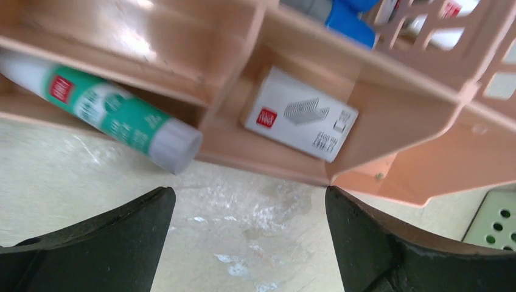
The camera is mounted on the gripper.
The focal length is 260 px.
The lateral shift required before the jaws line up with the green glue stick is 5.8cm to the left.
